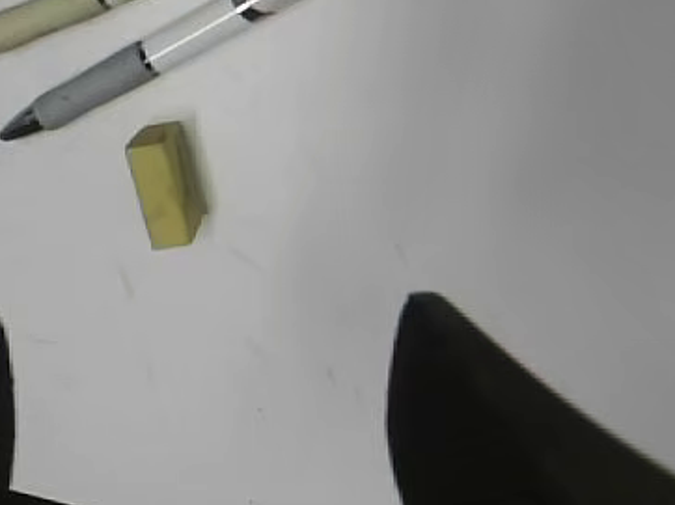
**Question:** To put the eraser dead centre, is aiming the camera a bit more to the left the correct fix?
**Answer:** yes

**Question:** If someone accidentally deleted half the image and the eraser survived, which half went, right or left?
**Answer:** right

